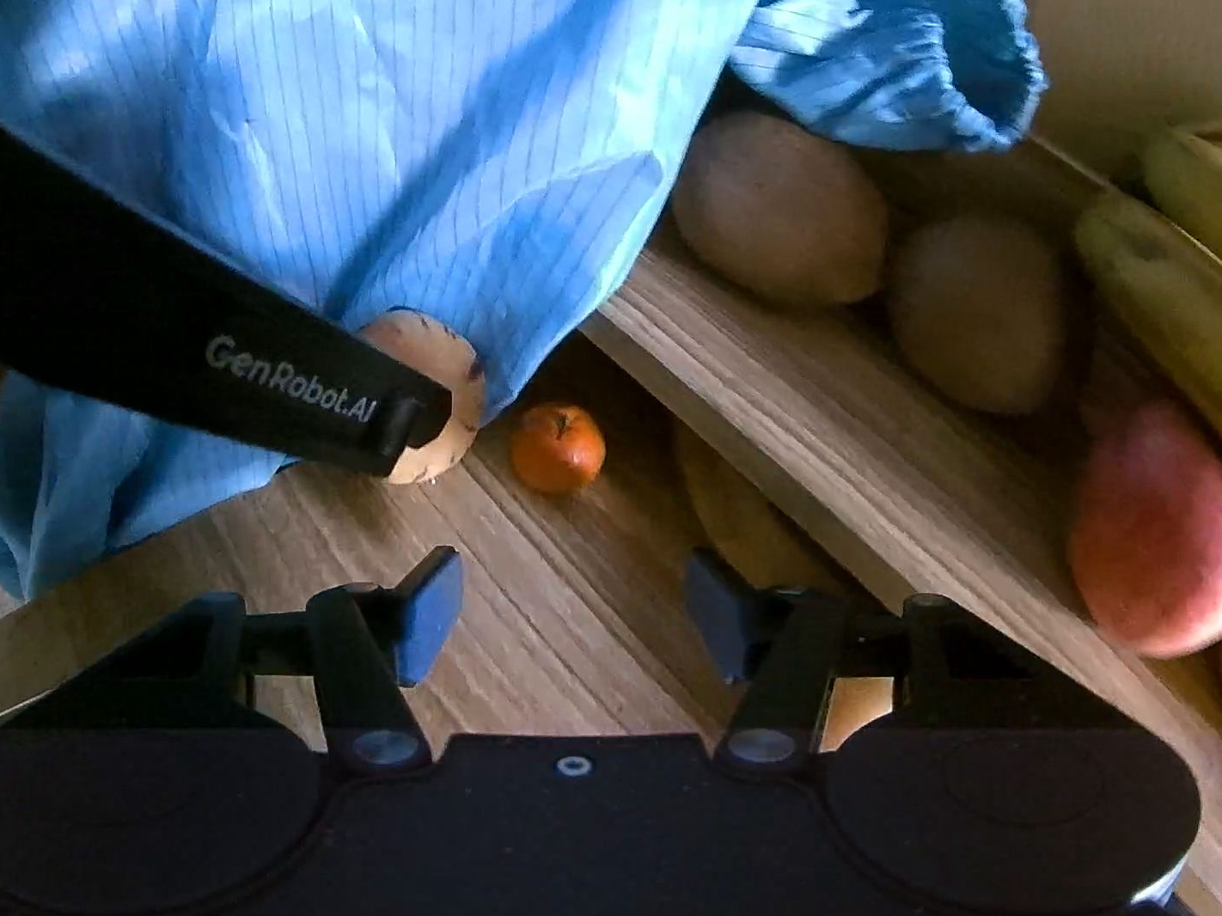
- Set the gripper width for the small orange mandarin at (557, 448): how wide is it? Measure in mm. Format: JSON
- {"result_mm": 29}
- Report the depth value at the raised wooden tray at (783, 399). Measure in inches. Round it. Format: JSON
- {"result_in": 6}
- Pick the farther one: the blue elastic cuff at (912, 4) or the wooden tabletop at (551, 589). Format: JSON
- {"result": "wooden tabletop"}
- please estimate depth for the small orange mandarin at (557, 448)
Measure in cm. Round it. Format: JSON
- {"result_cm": 19}
